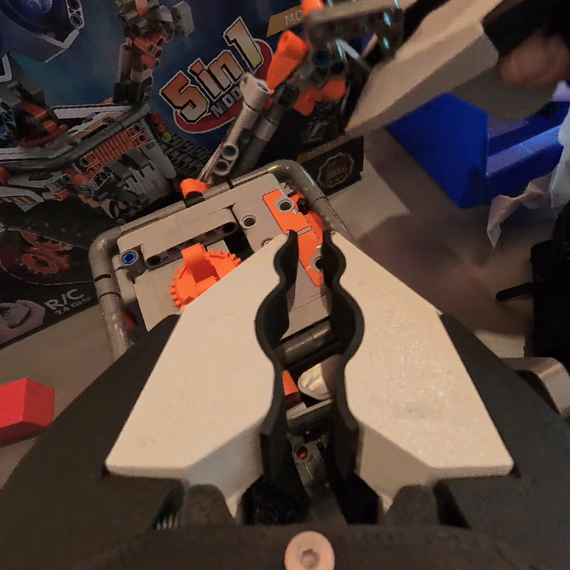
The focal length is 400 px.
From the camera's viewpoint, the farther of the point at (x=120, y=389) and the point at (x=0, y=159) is the point at (x=0, y=159).
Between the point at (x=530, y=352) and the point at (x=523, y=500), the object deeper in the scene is the point at (x=530, y=352).
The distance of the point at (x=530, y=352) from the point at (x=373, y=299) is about 18.2 cm.
